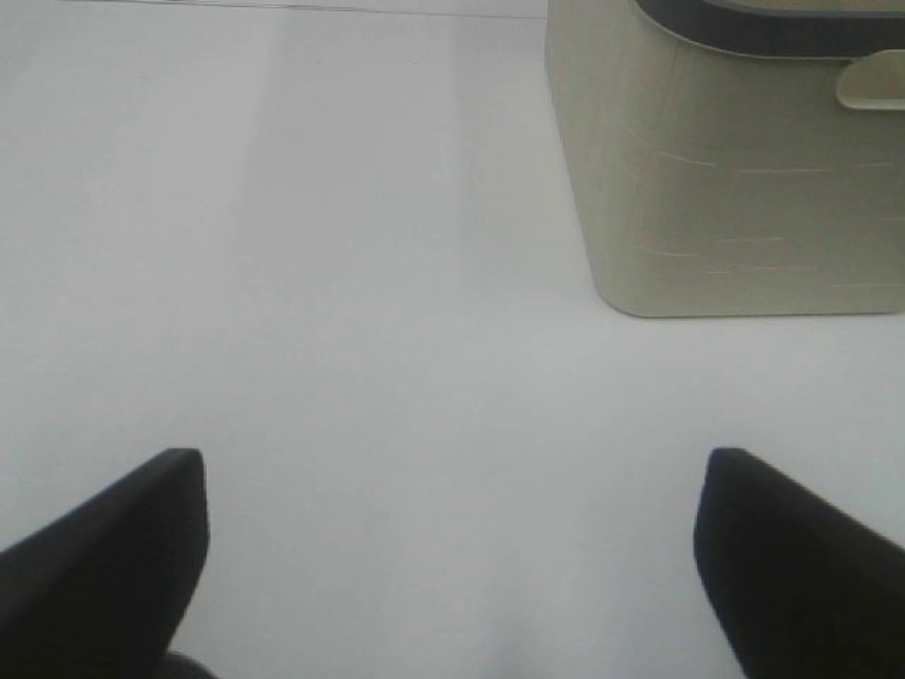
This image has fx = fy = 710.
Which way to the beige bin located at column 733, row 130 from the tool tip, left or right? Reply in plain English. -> I'm going with right.
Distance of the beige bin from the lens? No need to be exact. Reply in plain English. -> Looks like 33 centimetres.
